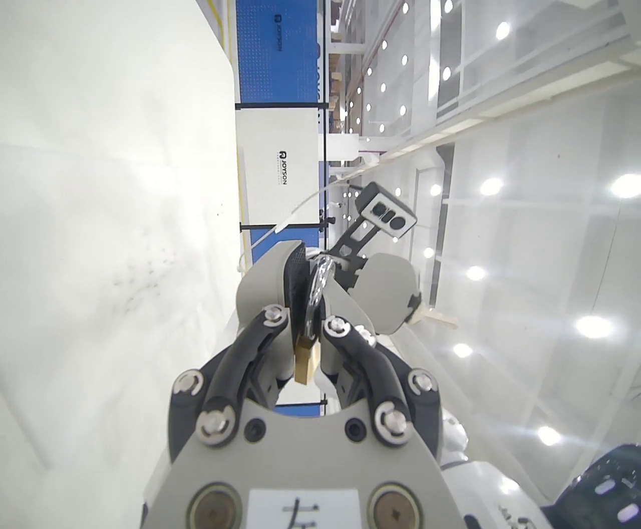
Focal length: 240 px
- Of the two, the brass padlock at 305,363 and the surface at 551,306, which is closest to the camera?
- The brass padlock at 305,363.
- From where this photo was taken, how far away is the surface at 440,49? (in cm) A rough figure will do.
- The surface at 440,49 sits about 452 cm away.
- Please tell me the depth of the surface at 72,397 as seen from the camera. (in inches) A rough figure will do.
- 6 in, roughly.
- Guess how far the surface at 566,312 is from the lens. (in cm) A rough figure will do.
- About 290 cm from the camera.
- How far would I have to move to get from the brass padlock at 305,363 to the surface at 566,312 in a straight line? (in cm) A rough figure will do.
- roughly 436 cm
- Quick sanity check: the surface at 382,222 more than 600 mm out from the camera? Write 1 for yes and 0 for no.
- 0
